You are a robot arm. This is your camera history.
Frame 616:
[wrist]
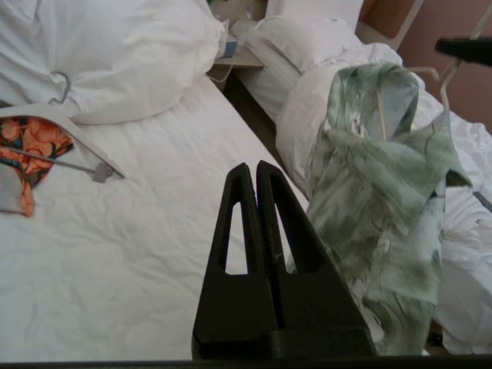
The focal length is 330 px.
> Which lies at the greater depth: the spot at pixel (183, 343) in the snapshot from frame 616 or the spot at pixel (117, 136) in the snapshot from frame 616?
the spot at pixel (117, 136) in the snapshot from frame 616
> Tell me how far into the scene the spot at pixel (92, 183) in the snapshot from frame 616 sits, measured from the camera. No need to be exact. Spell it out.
seventy-eight centimetres
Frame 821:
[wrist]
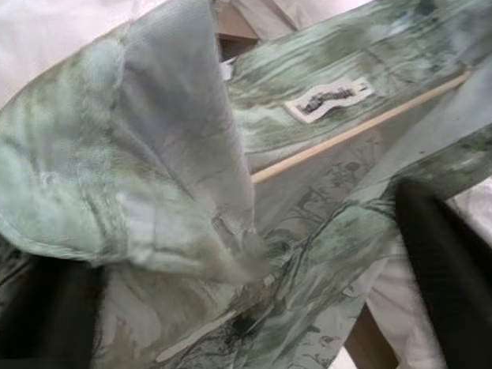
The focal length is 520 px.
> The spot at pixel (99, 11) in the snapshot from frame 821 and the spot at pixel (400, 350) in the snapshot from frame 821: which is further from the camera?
the spot at pixel (400, 350) in the snapshot from frame 821
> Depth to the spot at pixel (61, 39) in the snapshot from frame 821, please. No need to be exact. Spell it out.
eighty-five centimetres
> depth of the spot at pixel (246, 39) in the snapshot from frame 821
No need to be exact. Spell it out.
one hundred seventy-three centimetres
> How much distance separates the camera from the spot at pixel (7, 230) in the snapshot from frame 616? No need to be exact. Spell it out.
sixty-two centimetres
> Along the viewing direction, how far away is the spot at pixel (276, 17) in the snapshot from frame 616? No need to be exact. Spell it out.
one hundred seventy-seven centimetres
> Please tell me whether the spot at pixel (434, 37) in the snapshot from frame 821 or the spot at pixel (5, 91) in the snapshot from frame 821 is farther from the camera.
the spot at pixel (5, 91) in the snapshot from frame 821
